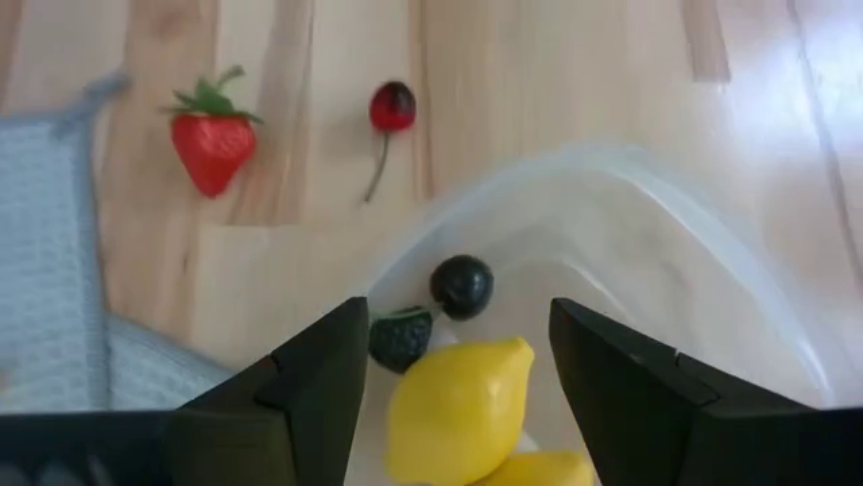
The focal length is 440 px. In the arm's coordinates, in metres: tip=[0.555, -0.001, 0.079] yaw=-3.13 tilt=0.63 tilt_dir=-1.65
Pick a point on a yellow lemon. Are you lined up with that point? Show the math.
Yellow lemon: pixel (459, 412)
Where the gripper would land if it went straight down: (442, 334)
Error right in the image ≈ 0.002 m
Error up in the image ≈ -0.027 m
Image right, in the arm's axes = (cos(yaw), sin(yaw)) = (cos(-3.13), sin(-3.13)) = (-1.000, -0.012)
Image up, in the arm's axes = (-sin(yaw), cos(yaw)) = (0.012, -1.000)
Move = error right × image right + error up × image up = 0.002 × (-1.000, -0.012) + (-0.027) × (0.012, -1.000) = (-0.002, 0.027) m
New position = tip + move = (0.555, -0.001) + (-0.002, 0.027) = (0.553, 0.026) m
Distance to move = √((-0.002)² + 0.027²) = 0.027 m
Lined up (within 0.02 m)? 0.027 ≥ 0.02, so no
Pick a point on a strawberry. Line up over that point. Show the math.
Strawberry: pixel (212, 138)
Where the gripper would land if it went straight down: (442, 334)
Error right in the image ≈ -0.091 m
Error up in the image ≈ 0.071 m
Image right, in the arm's axes = (cos(yaw), sin(yaw)) = (cos(-3.13), sin(-3.13)) = (-1.000, -0.012)
Image up, in the arm's axes = (-sin(yaw), cos(yaw)) = (0.012, -1.000)
Move = error right × image right + error up × image up = -0.091 × (-1.000, -0.012) + 0.071 × (0.012, -1.000) = (0.092, -0.070) m
New position = tip + move = (0.555, -0.001) + (0.092, -0.070) = (0.647, -0.071) m
Distance to move = √(0.092² + (-0.070)²) = 0.116 m
Lined up before the move (within 0.02 m)? 0.116 ≥ 0.02, so no
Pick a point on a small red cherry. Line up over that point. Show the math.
Small red cherry: pixel (391, 105)
Where the gripper would land if it went straight down: (442, 334)
Error right in the image ≈ -0.023 m
Error up in the image ≈ 0.094 m
Image right, in the arm's axes = (cos(yaw), sin(yaw)) = (cos(-3.13), sin(-3.13)) = (-1.000, -0.012)
Image up, in the arm's axes = (-sin(yaw), cos(yaw)) = (0.012, -1.000)
Move = error right × image right + error up × image up = -0.023 × (-1.000, -0.012) + 0.094 × (0.012, -1.000) = (0.024, -0.094) m
New position = tip + move = (0.555, -0.001) + (0.024, -0.094) = (0.579, -0.095) m
Distance to move = √(0.024² + (-0.094)²) = 0.097 m
Lined up before the move (within 0.02 m)? 0.097 ≥ 0.02, so no
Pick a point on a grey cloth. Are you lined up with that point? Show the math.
Grey cloth: pixel (54, 257)
Where the gripper would land if it went straight down: (442, 334)
Error right in the image ≈ -0.156 m
Error up in the image ≈ 0.028 m
Image right, in the arm's axes = (cos(yaw), sin(yaw)) = (cos(-3.13), sin(-3.13)) = (-1.000, -0.012)
Image up, in the arm's axes = (-sin(yaw), cos(yaw)) = (0.012, -1.000)
Move = error right × image right + error up × image up = -0.156 × (-1.000, -0.012) + 0.028 × (0.012, -1.000) = (0.156, -0.026) m
New position = tip + move = (0.555, -0.001) + (0.156, -0.026) = (0.711, -0.027) m
Distance to move = √(0.156² + (-0.026)²) = 0.158 m
Lined up (within 0.02 m)? 0.158 ≥ 0.02, so no
